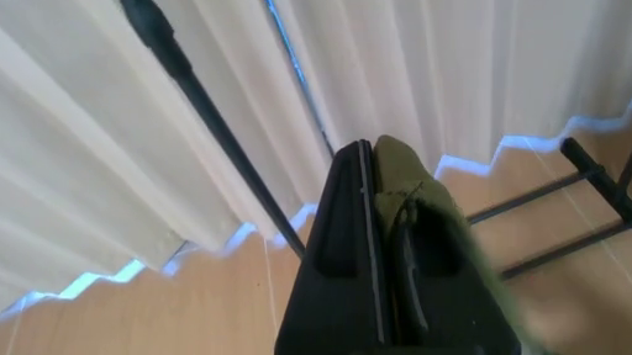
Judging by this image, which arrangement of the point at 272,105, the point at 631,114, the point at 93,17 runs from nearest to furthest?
the point at 93,17 < the point at 272,105 < the point at 631,114

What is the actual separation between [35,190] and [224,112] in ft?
1.50

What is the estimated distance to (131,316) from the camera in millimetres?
1173

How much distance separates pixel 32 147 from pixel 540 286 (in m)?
1.13

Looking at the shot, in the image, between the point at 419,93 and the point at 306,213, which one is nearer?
the point at 419,93

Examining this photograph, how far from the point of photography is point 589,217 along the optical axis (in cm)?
94.0

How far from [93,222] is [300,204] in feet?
1.72

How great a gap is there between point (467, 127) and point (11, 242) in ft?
3.90

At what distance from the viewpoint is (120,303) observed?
1.21 metres

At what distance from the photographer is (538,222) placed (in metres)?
0.97

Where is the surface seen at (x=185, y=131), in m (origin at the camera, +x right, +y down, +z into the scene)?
(-0.277, -0.100, 0.877)

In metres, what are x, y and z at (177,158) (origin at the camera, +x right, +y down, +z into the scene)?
(-0.315, -0.045, 0.937)

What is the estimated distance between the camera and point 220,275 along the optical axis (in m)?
1.16

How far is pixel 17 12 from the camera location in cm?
62.8

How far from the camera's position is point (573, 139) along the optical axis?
3.440ft

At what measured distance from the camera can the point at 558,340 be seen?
817 mm

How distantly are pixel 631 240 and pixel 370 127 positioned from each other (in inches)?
26.13

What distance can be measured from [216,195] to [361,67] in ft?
1.68

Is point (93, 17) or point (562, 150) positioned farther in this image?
point (562, 150)

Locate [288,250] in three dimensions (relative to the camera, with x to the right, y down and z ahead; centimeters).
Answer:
(-7.6, 20.5, 113.8)

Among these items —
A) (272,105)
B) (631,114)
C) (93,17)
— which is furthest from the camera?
(631,114)

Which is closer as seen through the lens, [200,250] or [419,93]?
[419,93]

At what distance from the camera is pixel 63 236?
1.06 meters
